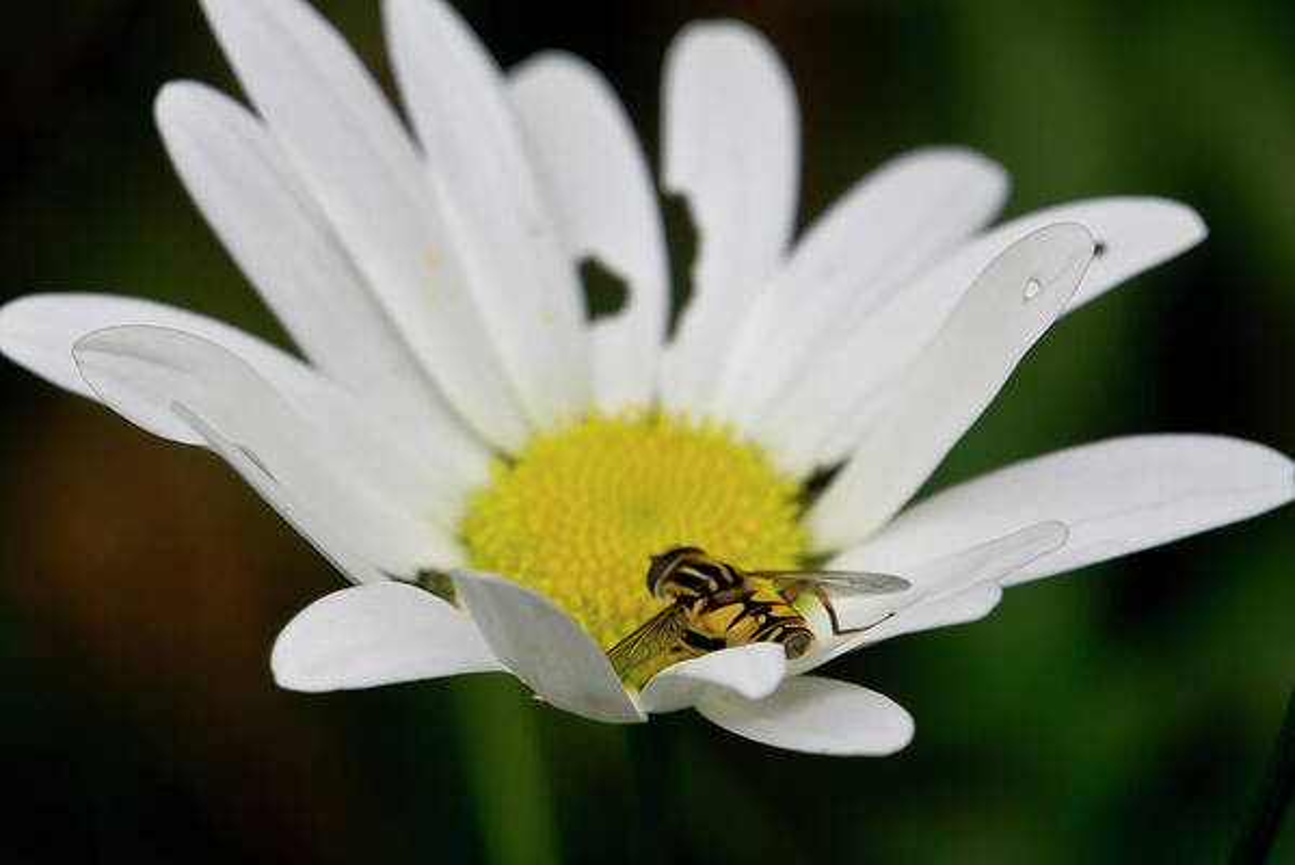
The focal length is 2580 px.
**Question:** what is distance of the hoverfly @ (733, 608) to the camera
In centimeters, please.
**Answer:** 13.6

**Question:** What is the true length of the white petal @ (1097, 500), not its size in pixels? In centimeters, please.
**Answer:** 2.4

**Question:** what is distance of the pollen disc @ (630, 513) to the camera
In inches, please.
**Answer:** 6.1

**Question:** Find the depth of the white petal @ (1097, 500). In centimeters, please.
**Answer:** 13.9

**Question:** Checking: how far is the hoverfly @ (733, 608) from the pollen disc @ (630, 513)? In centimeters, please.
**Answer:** 2.0

